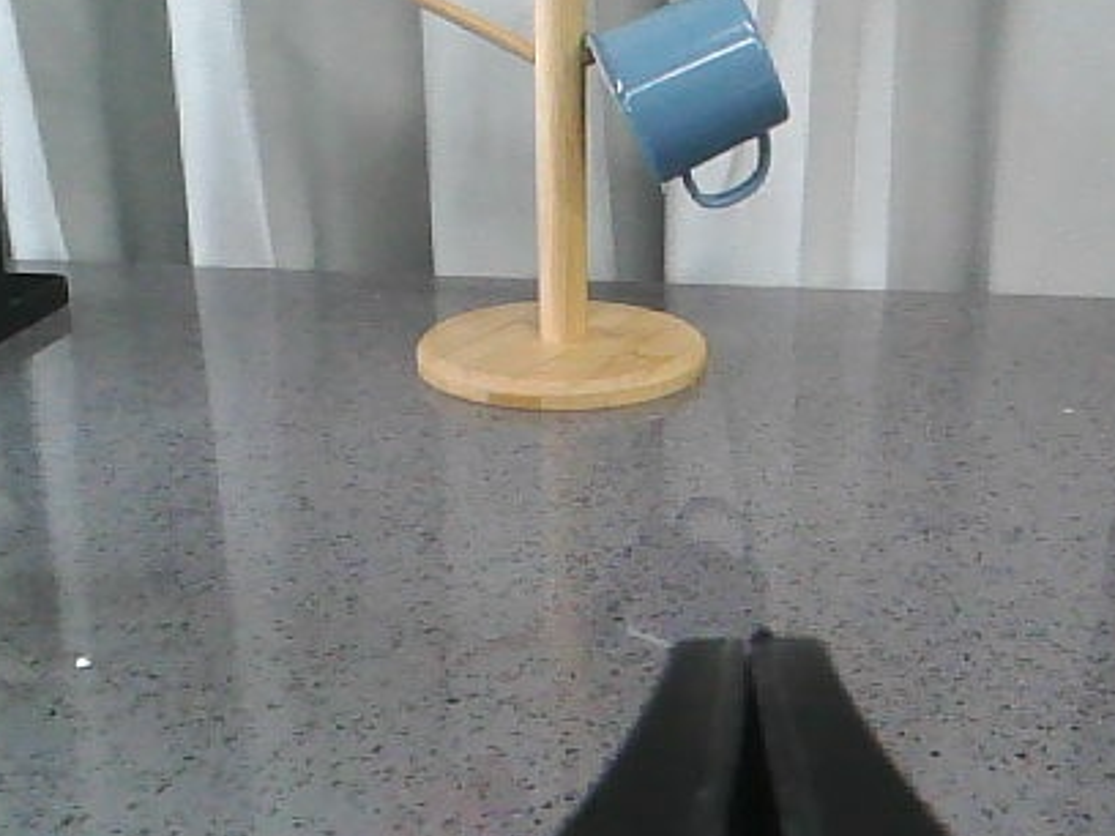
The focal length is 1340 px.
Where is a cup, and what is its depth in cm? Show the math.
Pixel: (687, 72)
Edges: (634, 132), (773, 68)
Size in pixels = sqrt((773 - 634)**2 + (132 - 68)**2) = 153 px
Actual size ~ 6.5 cm
Depth = focal length * actual size / size in pixels = 1340 * 6.5 / 153 = 56.9 cm
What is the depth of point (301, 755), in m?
0.333
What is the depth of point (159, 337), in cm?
64.2
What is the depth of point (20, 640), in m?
0.380
